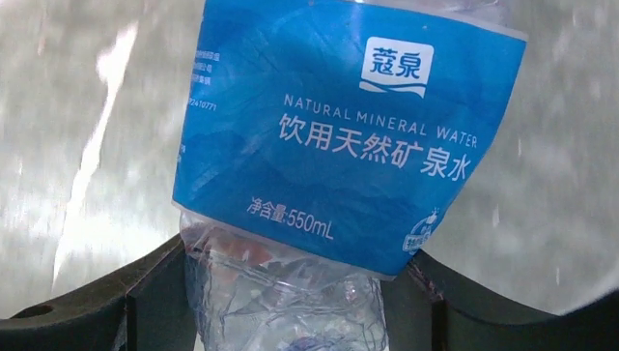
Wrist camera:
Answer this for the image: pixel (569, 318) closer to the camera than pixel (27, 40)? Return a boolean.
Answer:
True
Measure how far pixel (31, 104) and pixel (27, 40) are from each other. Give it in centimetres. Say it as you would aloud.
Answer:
Two centimetres.
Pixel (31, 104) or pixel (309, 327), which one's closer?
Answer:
Pixel (309, 327).
